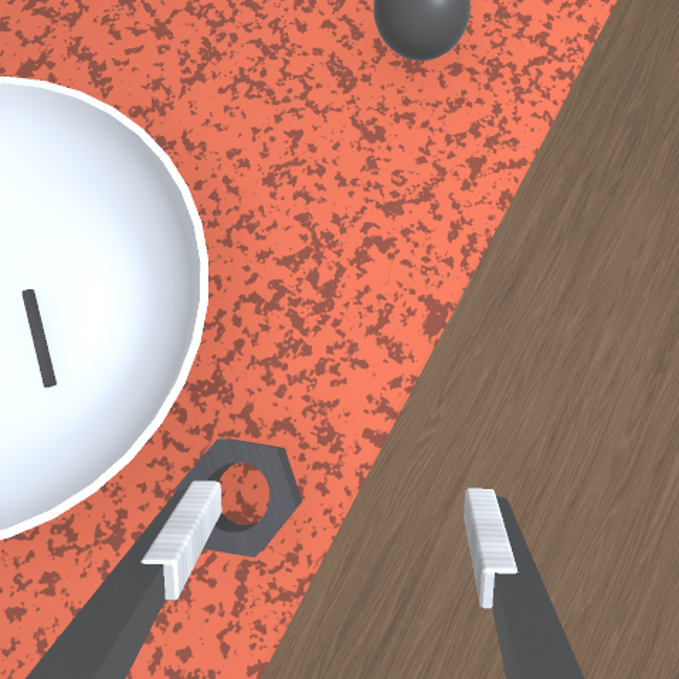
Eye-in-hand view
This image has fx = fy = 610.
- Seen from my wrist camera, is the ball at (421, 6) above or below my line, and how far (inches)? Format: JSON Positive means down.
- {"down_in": -5.3}
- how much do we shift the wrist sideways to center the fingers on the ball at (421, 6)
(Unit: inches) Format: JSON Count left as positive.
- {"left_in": -0.9}
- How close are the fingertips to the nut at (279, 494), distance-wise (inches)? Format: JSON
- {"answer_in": 3.9}
